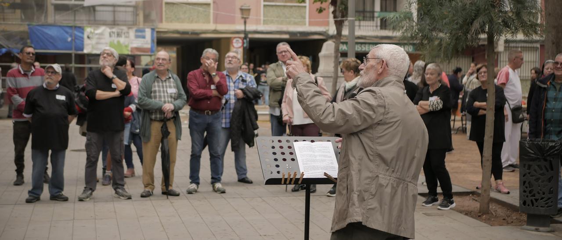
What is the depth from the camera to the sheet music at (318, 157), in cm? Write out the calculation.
Edge pixels: (296, 159), (337, 159)
Actual size across the line of sight ≈ 29.6 cm
Size in the image = 337 − 296 = 41 px
Focal length ≈ 670 px
Distance = focal length × actual size ÷ size in the image = 670 × 29.6 ÷ 41 = 483.7 cm
